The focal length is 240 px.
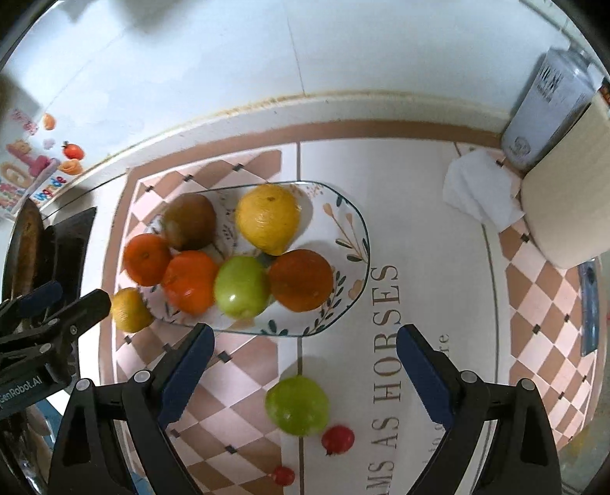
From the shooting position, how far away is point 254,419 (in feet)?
0.68

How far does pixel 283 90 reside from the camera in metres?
0.27

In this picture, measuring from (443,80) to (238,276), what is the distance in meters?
0.35

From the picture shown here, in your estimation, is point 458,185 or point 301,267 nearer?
point 301,267

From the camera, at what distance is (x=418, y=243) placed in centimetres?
24.1

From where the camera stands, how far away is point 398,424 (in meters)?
0.18

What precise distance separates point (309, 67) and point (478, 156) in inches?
9.92

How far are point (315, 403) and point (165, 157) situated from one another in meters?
0.42

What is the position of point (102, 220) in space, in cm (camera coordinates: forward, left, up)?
(33.6, 38.6, 5.7)

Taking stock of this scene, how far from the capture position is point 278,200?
20.6cm

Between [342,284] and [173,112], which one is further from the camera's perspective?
[173,112]

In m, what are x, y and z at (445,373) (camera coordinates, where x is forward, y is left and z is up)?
(0.067, -0.051, -0.045)

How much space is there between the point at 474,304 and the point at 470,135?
0.835 feet

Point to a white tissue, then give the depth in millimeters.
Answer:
(480, 190), 235 millimeters

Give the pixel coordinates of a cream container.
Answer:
[570, 205]

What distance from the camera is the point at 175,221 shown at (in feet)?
0.71

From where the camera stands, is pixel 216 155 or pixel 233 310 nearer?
pixel 233 310

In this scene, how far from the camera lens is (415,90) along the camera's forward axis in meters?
0.25

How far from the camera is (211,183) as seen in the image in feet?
1.00

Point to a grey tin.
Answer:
(546,105)
